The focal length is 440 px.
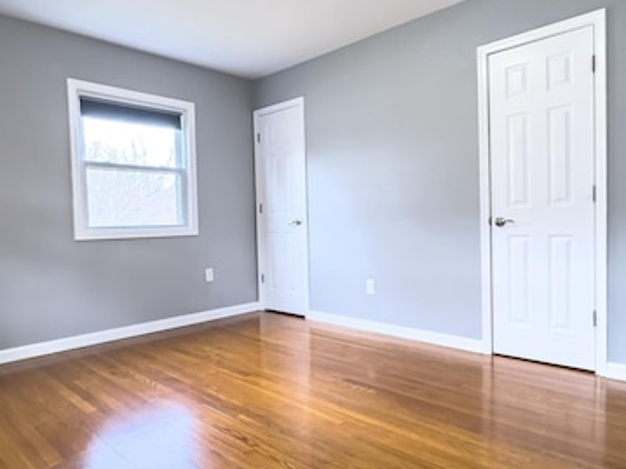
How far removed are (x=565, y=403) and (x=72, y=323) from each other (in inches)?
135

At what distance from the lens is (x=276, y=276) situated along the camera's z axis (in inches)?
185

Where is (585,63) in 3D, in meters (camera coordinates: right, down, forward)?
(1.63, -1.02, 2.68)

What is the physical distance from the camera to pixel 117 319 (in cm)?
374

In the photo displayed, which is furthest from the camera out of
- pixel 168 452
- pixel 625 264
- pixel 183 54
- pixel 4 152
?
pixel 183 54

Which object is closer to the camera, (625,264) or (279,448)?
(279,448)

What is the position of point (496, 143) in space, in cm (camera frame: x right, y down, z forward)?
(126, -62, 306)

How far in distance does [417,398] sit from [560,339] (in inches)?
44.4

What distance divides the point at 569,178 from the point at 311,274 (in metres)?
2.38

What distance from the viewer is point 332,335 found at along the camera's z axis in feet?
12.2

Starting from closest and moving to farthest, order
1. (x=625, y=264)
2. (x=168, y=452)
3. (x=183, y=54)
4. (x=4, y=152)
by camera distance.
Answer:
(x=168, y=452), (x=625, y=264), (x=4, y=152), (x=183, y=54)

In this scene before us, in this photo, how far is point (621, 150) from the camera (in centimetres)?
257

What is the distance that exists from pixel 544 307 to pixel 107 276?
3346mm

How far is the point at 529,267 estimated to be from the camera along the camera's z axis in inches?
116

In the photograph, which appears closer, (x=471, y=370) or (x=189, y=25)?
(x=471, y=370)

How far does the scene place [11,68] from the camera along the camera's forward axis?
3.21 metres

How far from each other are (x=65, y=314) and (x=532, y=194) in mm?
3543

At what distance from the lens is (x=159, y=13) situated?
3.20 meters

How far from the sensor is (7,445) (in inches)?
76.2

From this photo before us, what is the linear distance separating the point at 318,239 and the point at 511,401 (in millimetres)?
2349

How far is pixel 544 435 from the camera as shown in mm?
1945

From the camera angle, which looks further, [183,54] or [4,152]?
[183,54]

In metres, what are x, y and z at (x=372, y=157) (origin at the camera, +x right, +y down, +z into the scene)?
(0.51, -0.65, 3.80)
